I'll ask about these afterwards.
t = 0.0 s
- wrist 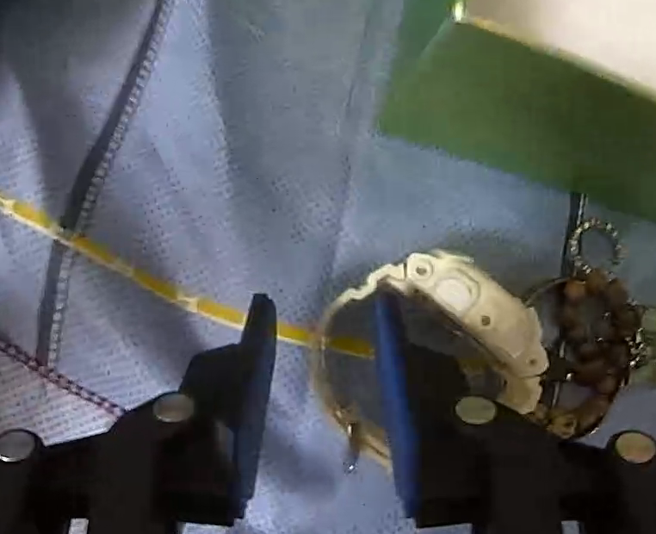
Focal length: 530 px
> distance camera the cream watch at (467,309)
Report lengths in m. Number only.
0.134
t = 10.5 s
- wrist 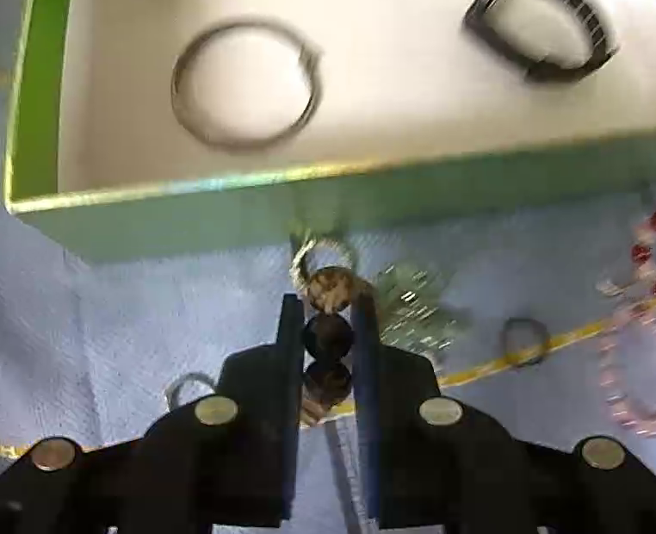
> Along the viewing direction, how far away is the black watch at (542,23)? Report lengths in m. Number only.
0.219
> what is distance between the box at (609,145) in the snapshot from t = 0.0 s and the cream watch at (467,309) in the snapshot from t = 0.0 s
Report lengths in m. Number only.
0.062
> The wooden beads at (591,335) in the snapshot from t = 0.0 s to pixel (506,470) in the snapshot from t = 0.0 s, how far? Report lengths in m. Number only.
0.109
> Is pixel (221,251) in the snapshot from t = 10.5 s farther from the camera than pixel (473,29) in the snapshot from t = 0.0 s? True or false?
true
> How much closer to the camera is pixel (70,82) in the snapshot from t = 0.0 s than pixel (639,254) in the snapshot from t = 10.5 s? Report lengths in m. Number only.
0.055
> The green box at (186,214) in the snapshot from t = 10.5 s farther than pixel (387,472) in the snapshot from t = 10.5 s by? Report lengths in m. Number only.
0.061
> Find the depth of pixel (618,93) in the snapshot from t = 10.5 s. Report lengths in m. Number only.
0.216
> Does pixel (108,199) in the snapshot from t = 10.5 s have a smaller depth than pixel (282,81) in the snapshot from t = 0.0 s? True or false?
true
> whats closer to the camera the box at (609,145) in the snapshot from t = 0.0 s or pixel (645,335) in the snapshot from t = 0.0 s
box at (609,145) in the snapshot from t = 0.0 s
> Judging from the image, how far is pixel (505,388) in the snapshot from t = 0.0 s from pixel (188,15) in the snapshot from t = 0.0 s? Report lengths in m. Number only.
0.150
